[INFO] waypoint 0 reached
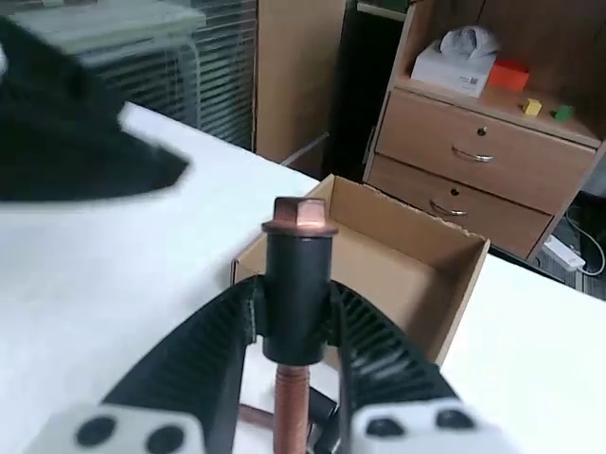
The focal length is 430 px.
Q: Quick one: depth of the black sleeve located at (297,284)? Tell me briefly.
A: Estimated at 0.124 m.
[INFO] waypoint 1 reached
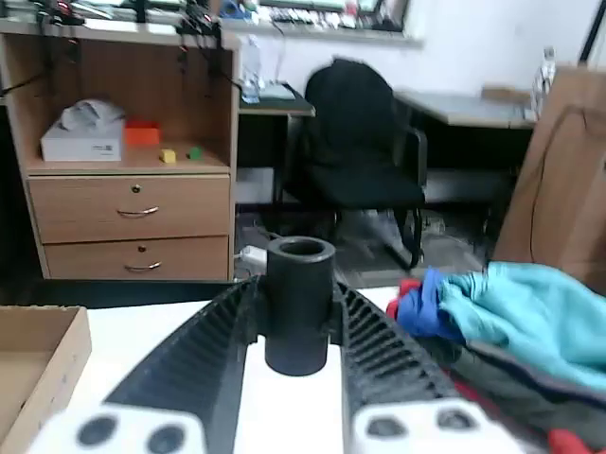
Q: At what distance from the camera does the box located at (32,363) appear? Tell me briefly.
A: Roughly 0.391 m from the viewpoint.
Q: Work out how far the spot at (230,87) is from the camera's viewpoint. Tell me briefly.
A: Looks like 1.142 m.
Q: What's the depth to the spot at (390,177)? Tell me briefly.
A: Around 1.923 m.
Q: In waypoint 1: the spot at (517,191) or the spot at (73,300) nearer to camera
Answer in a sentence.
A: The nearer one is the spot at (73,300).
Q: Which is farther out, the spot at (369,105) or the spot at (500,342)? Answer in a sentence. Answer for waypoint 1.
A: The spot at (369,105) is the farther one.
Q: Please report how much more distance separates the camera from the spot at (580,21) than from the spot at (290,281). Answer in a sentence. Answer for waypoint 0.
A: The spot at (580,21) is farther by 1.027 m.
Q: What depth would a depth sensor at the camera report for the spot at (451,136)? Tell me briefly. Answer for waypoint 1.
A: Estimated at 2.294 m.
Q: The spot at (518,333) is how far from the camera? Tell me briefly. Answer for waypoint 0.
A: Close to 0.356 m.
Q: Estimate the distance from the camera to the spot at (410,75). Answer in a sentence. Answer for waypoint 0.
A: Its depth is about 1.221 m.
